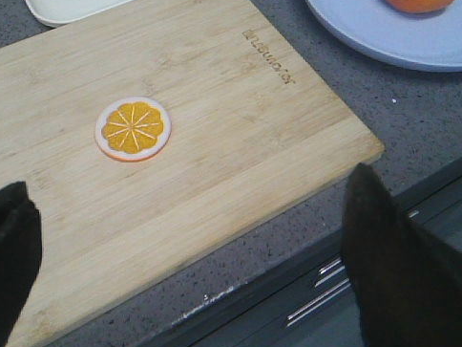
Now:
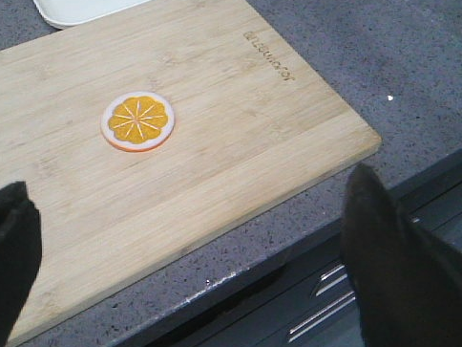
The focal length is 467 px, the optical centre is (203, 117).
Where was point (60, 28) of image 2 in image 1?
[52, 26]
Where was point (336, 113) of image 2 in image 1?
[338, 119]
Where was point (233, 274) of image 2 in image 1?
[231, 289]
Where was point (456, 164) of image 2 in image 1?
[460, 169]
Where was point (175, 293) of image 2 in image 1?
[172, 309]
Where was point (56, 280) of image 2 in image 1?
[51, 300]
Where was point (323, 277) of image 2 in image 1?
[321, 271]
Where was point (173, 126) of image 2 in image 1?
[169, 134]
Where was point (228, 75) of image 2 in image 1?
[226, 77]
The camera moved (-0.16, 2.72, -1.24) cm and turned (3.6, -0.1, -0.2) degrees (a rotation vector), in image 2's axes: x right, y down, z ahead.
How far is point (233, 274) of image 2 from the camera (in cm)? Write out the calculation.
Match in image 1: (231, 289)
Lens distortion: small
Corrected for the turn = (231, 289) rotated by (-3.6, 0.1, 0.2) degrees = (232, 323)
Shift in y = 323 − 274 = 49 px
Pixels from centre = 323 − 117 = 206 px
Depth = (focal length × move down − pixels from centre × move ahead) / shift = (467 × 2.72 − 206 × (-1.24)) / 49 = (1270.24 − (-255.44)) / 49 = 1525.68 / 49 = 31.1 cm
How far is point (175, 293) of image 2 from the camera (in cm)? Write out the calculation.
Match in image 1: (172, 309)
Lens distortion: small
Corrected for the turn = (172, 309) rotated by (-3.6, 0.1, 0.2) degrees = (171, 344)
Shift in y = 344 − 293 = 51 px
Pixels from centre = 344 − 117 = 227 px
Depth = (focal length × move down − pixels from centre × move ahead) / shift = (467 × 2.72 − 227 × (-1.24)) / 51 = (1270.24 − (-281.48)) / 51 = 1551.72 / 51 = 30.4 cm
